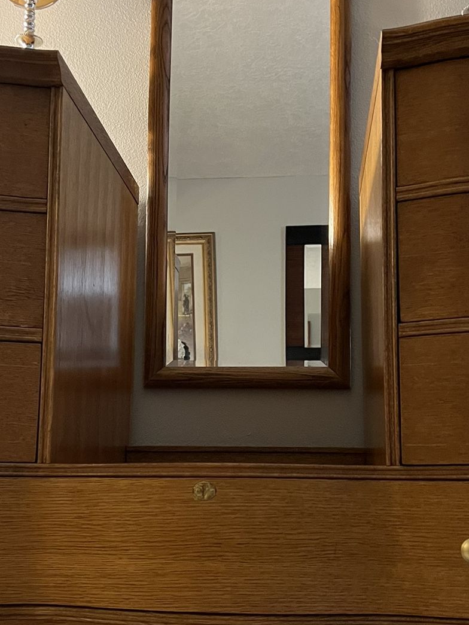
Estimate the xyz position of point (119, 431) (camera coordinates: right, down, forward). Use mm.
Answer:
(-214, 222, 1589)

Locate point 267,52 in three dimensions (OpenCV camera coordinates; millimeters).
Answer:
(68, -534, 1808)

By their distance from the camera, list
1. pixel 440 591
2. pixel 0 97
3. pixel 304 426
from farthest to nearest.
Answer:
pixel 304 426 → pixel 0 97 → pixel 440 591

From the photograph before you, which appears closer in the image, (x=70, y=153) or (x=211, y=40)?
(x=70, y=153)

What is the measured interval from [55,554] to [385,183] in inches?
26.2

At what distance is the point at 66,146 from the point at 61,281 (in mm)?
205

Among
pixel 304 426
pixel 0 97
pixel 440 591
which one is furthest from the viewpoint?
pixel 304 426

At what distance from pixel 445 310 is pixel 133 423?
773 mm

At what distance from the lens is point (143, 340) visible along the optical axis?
68.4 inches

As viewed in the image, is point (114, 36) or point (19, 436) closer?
point (19, 436)

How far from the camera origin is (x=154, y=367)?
5.62 ft

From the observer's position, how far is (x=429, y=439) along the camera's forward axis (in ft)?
3.63

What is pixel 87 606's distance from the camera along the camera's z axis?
42.6 inches

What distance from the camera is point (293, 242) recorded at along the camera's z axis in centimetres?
173

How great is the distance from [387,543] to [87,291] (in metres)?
0.62

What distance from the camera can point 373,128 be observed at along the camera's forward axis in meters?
1.40

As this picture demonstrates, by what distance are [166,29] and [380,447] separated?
1034 millimetres

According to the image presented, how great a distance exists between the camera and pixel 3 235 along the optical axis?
1.21m

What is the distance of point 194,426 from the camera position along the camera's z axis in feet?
5.57

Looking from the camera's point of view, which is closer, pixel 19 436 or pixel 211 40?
pixel 19 436

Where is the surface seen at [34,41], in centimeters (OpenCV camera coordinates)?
(-37, -50, 160)

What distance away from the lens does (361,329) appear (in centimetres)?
166

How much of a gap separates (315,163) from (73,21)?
0.63 m
